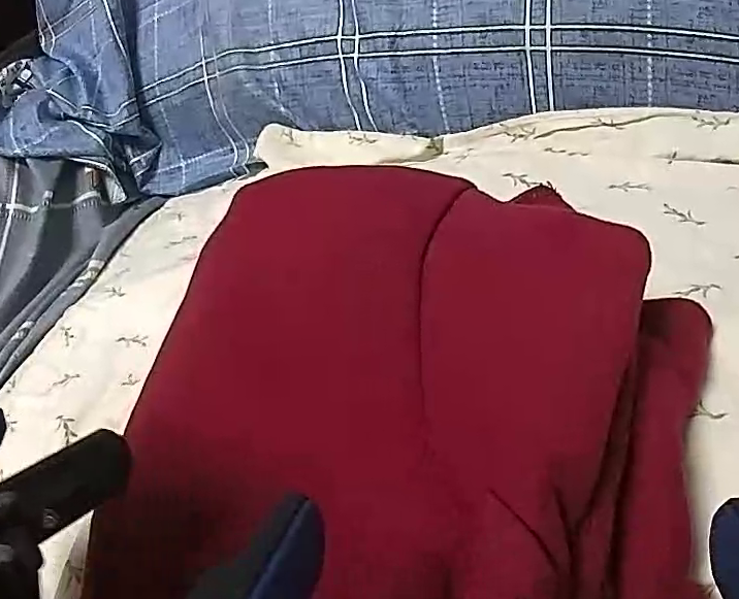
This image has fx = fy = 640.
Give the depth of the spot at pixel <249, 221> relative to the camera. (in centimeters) about 27.5 cm
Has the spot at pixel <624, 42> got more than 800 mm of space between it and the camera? no
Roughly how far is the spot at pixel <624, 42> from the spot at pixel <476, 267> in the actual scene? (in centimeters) about 27.0 cm
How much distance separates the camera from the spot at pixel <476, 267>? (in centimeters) about 20.8 cm
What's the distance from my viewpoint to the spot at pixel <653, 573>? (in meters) about 0.142 m
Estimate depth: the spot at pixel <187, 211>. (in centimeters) about 50.5 cm
